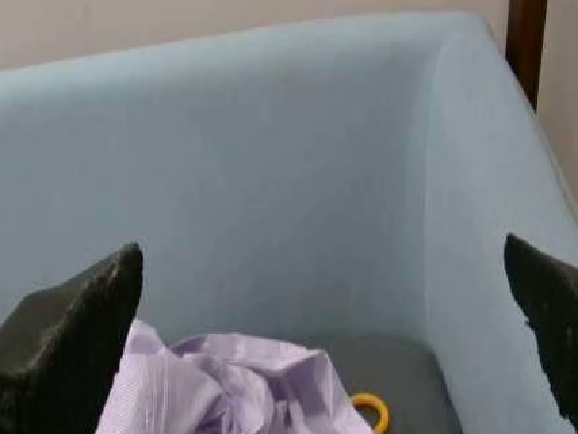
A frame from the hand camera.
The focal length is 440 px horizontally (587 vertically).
Q1. camera to point column 450, row 166 distance pls
No need to be exact. Write numbers in words.
A1. Five hundred eighty-two millimetres

Q2. Measure how far point column 279, row 67 and point column 225, row 44 are from each other. No need to be exact. Write numbers in words.
A2. One hundred one millimetres

Q3. Looking at this photo, what's the depth of point column 279, row 67? No need to be exact. Write numbers in words.
A3. Six hundred eighty-eight millimetres

